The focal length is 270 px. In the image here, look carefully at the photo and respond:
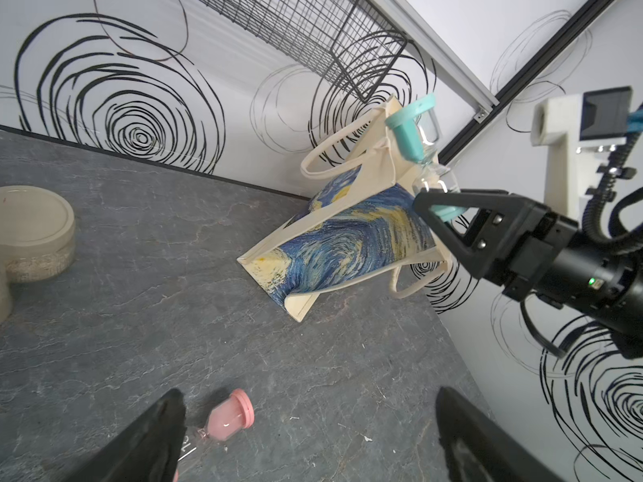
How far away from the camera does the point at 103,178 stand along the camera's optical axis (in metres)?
0.428

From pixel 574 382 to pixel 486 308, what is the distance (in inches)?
8.25

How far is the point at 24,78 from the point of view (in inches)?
15.14

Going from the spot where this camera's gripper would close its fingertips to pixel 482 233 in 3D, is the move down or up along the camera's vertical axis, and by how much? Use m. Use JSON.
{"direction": "up", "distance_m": 0.057}

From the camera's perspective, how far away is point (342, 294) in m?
0.600

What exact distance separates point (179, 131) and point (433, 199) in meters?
0.507

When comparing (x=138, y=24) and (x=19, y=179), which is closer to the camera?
(x=19, y=179)

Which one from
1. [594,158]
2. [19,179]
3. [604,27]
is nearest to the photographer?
[594,158]

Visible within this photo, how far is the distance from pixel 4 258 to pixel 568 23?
3.527 ft

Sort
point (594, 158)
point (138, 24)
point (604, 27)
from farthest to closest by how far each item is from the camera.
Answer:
point (604, 27), point (138, 24), point (594, 158)

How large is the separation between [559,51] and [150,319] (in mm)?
988

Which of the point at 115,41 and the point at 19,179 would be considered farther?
the point at 115,41

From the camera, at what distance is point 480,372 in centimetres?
74.4

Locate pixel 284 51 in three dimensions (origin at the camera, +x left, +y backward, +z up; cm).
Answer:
(6.9, -49.2, 32.4)

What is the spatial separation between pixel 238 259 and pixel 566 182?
1.445ft

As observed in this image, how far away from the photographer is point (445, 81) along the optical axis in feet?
2.150

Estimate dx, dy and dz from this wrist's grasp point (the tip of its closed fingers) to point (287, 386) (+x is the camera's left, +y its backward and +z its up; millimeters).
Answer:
(48, -310, -155)

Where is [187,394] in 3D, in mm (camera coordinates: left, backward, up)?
(167, -327, -179)

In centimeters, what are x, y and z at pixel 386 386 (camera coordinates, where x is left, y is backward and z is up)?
(-12.2, -51.8, -26.0)

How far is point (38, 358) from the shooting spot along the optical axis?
0.268 m

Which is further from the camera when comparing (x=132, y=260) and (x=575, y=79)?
(x=575, y=79)

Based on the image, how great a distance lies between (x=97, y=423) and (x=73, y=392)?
4.0 cm

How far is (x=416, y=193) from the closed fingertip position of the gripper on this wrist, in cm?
22.5

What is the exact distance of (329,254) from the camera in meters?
0.457

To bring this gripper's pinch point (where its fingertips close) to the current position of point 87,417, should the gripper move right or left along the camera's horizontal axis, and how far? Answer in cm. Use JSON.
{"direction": "left", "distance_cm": 23.7}

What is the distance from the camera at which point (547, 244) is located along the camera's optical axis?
0.197 metres

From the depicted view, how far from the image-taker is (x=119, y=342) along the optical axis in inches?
12.44
